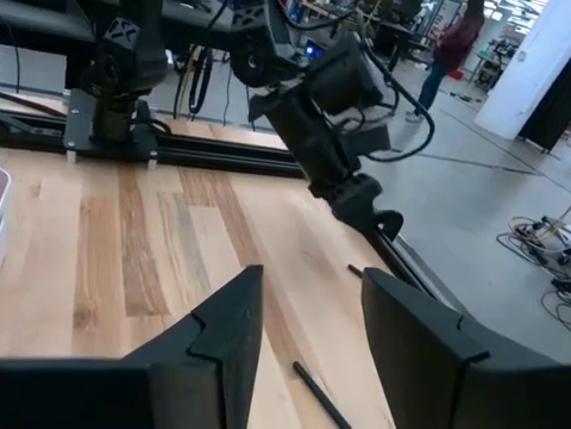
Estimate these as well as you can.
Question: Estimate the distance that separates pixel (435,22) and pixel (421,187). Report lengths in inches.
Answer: Looks like 109.6in.

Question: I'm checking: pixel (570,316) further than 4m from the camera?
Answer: no

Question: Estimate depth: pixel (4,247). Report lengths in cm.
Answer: I'd estimate 34.4cm.

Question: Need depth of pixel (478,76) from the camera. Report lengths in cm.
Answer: Roughly 569.7cm.

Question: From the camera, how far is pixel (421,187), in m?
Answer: It's roughly 3.293m from the lens.

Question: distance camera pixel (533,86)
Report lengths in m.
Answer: About 5.124m.

